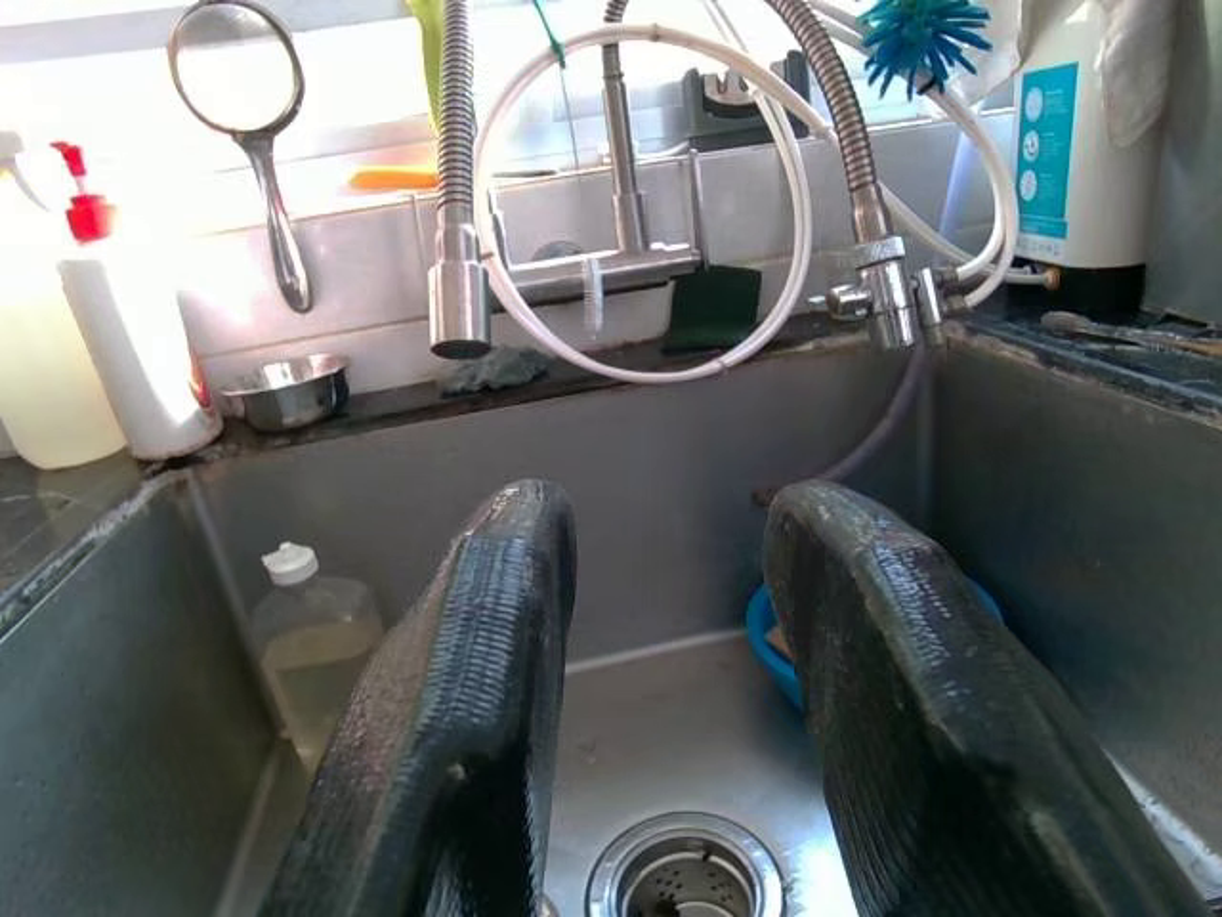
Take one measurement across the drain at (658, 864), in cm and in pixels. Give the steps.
Real size ≈ 10.2 cm
Edge pixels: (596, 864), (774, 864)
Apparent size = 774 - 596 = 178 px
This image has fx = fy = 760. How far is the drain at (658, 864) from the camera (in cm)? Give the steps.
Depth = focal length * real size / apparent size = 760 * 10.2 / 178 = 43.6 cm
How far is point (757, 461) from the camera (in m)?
0.552
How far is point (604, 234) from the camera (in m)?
0.537
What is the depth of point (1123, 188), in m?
0.442
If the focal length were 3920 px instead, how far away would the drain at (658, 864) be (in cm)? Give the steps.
Depth = focal length * real size / apparent size = 3920 * 10.2 / 178 = 224.6 cm
